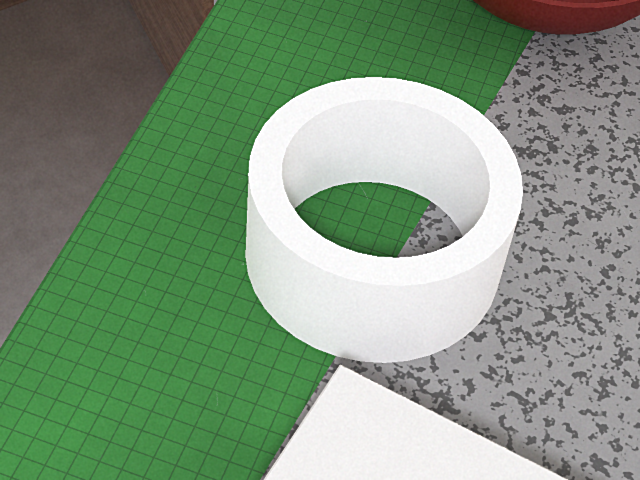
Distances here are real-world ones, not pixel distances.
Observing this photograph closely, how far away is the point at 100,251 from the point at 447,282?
14.0cm

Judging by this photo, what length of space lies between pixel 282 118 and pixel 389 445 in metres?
0.14

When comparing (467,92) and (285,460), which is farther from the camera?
(467,92)

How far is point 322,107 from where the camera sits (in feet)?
1.63

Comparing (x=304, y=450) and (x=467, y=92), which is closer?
(x=304, y=450)

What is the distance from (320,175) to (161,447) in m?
0.13

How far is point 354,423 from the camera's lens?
1.377ft

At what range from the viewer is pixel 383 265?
0.45 meters

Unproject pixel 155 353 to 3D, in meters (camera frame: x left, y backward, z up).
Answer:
(0.060, -0.481, -0.041)

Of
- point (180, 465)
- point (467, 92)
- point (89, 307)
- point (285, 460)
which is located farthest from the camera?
point (467, 92)

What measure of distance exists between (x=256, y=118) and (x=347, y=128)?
2.38 inches

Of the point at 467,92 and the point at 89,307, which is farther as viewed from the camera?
the point at 467,92

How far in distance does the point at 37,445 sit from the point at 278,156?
0.436ft

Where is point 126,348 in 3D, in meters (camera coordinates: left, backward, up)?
(0.071, -0.482, -0.040)

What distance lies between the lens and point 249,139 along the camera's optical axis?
55.0 cm

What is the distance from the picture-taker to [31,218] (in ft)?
5.24

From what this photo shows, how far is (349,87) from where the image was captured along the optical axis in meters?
0.50

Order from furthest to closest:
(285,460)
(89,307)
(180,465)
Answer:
(89,307) → (180,465) → (285,460)

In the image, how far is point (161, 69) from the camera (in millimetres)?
1771

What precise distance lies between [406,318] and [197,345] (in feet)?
0.26

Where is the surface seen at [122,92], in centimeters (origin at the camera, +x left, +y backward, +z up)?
(26.1, -173.9, 19.5)

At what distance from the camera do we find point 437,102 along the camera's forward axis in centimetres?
50.3

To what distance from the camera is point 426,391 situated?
18.84 inches
